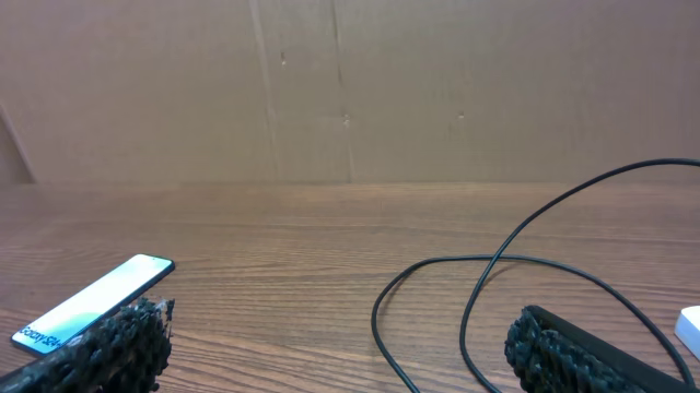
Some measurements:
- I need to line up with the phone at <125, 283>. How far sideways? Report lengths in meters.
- 0.273 meters left.
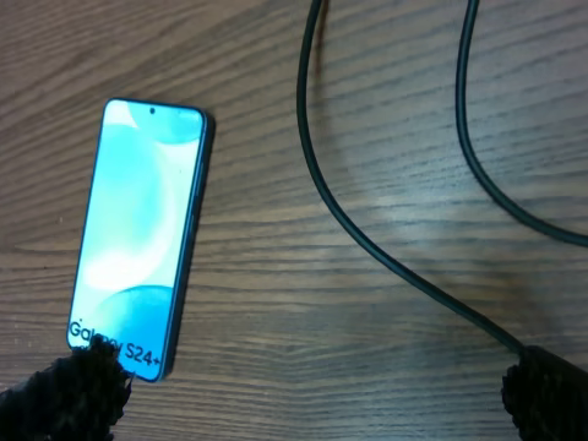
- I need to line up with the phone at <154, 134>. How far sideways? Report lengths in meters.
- 0.097 meters left.
